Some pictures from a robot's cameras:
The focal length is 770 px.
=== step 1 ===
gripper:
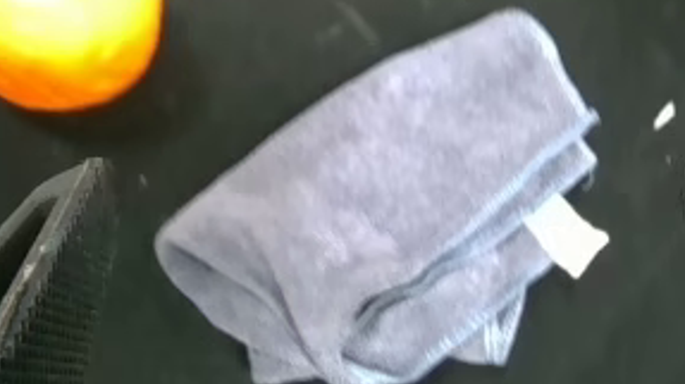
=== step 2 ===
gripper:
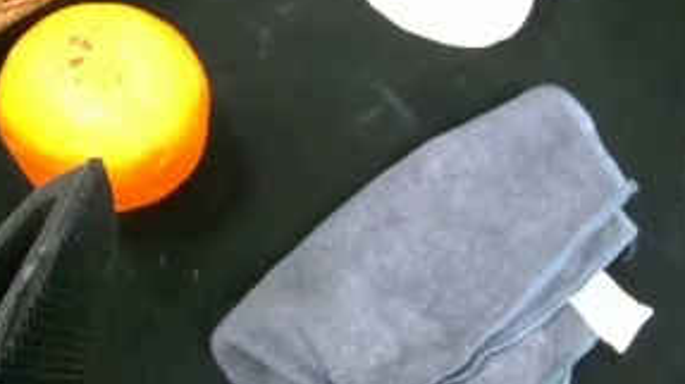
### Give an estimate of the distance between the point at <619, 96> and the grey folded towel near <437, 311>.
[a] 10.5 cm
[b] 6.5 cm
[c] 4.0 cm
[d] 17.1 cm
d

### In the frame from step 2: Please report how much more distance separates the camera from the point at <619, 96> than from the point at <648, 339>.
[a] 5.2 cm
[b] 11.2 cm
a

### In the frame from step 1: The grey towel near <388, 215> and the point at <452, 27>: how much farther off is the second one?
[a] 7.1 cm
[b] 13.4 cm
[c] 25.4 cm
a

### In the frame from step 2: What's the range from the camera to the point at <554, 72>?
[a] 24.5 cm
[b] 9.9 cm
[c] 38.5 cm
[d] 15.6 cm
c

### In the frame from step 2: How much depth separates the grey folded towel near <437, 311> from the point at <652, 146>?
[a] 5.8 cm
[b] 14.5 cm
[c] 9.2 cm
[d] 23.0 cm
c

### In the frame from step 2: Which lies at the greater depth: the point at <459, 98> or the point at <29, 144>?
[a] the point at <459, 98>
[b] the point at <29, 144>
a

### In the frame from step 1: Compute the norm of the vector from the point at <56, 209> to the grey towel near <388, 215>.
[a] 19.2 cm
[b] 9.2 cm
a

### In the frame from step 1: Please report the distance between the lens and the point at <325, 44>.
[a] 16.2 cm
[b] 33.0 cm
b

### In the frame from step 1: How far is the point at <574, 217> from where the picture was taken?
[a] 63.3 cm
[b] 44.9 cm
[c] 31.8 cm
c

